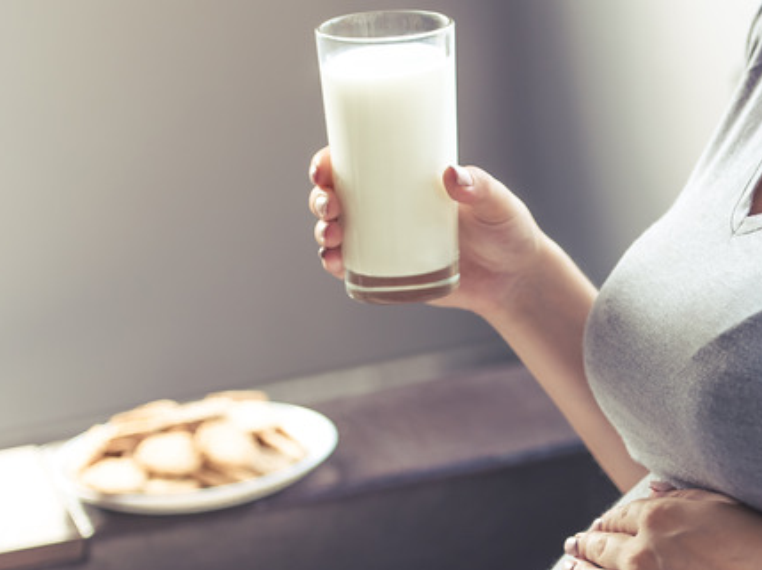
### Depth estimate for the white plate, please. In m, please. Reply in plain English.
Seen from the camera, the white plate lies at a depth of 1.41 metres.

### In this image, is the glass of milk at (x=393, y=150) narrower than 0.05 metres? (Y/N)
N

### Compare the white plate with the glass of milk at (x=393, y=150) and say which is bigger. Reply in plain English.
Size-wise, of the white plate and the glass of milk at (x=393, y=150), the bigger one is the white plate.

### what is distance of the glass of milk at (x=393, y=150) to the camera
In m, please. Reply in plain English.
The distance between the lens and the glass of milk at (x=393, y=150) is 1.04 metres.

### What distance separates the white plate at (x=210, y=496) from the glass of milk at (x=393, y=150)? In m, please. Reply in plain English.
The straight-line distance between the white plate at (x=210, y=496) and the glass of milk at (x=393, y=150) is 0.45 metres.

